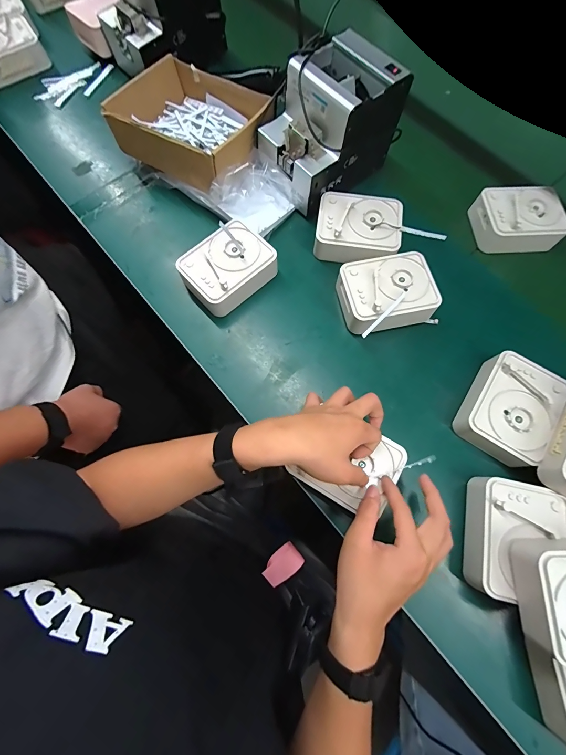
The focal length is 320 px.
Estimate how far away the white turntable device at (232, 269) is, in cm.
48.1
